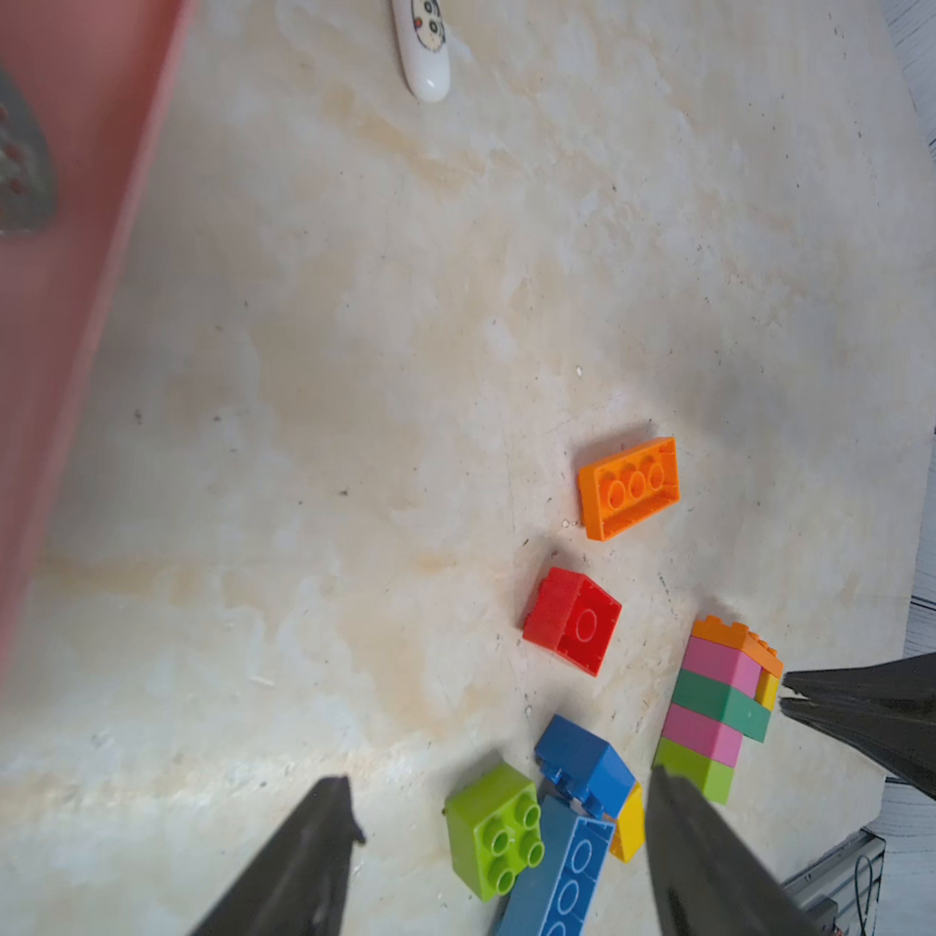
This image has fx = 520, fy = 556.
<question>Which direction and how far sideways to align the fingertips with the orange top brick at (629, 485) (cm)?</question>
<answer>6.6 cm to the right, roughly.</answer>
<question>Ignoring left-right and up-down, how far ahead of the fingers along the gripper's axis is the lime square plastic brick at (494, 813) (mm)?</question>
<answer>62 mm or so.</answer>
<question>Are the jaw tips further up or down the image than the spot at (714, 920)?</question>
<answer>In the image, the jaw tips appear further up.</answer>
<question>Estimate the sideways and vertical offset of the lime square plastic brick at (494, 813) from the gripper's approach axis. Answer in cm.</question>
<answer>Move 0.2 cm to the right and 9.9 cm down.</answer>
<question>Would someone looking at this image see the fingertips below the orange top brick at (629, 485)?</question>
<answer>Yes.</answer>
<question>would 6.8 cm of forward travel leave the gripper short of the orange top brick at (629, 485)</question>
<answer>Yes</answer>
